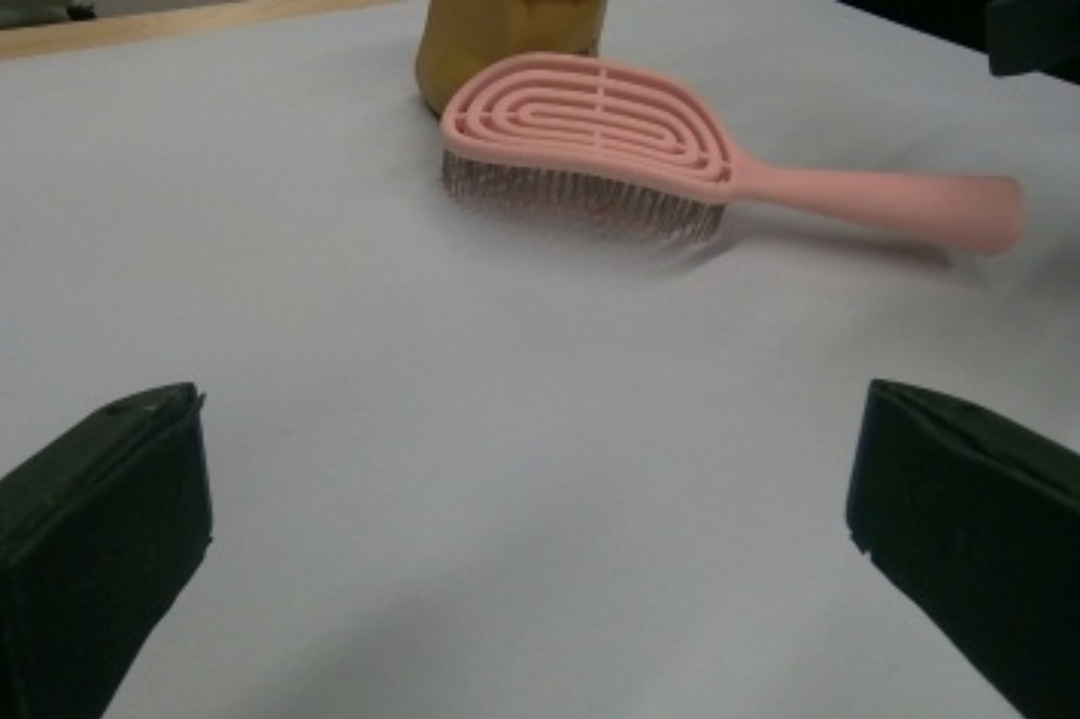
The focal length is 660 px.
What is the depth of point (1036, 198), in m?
0.323
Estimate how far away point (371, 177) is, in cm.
26.6
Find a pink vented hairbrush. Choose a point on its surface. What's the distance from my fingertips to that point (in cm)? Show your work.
Where the fingertips would meet: at (518, 402), depth ≈ 11.2 cm
Pink vented hairbrush: at (577, 131), depth ≈ 24.4 cm
Ahead = object depth - fingertip depth = 24.4 - 11.2 = 13.2 cm
Right of the fingertips ≈ 3.5 cm
Down from the fingertips ≈ -9.3 cm
Total distance = √(ahead² + right² + down²) = √(13.2² + 3.5² + (-9.3)²) = 16.5 cm
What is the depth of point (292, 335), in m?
0.195
